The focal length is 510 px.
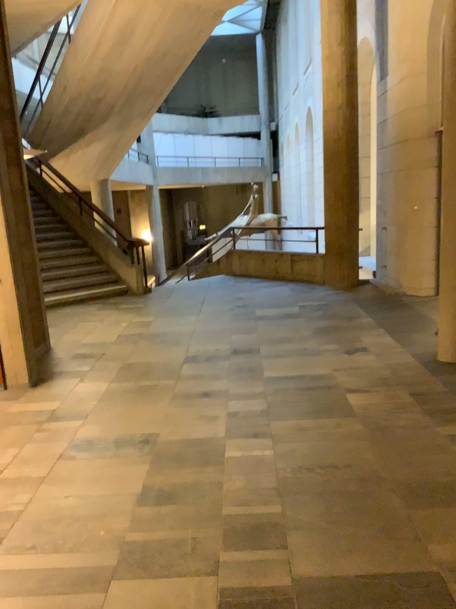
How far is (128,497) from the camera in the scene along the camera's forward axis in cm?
268

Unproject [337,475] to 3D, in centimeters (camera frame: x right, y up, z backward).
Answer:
(60, -97, -276)

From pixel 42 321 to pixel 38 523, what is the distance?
246cm

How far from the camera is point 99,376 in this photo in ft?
14.8

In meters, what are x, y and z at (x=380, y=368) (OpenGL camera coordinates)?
(1.29, -0.60, -4.28)

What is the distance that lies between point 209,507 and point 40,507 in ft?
2.92

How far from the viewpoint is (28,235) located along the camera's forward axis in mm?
4453

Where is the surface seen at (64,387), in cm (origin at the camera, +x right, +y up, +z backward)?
(-138, -76, -429)

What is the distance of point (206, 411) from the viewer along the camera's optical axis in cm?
368

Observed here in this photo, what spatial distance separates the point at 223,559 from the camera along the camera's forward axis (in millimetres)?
2186

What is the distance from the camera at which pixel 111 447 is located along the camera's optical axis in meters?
3.23

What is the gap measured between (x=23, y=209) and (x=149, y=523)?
119 inches

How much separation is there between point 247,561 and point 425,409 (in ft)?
6.21

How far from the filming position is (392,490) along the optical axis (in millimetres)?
2602

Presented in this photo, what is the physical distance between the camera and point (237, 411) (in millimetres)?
3648

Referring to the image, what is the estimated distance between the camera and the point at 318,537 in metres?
2.29

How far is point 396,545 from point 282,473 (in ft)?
2.47

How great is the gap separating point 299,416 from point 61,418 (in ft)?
5.63
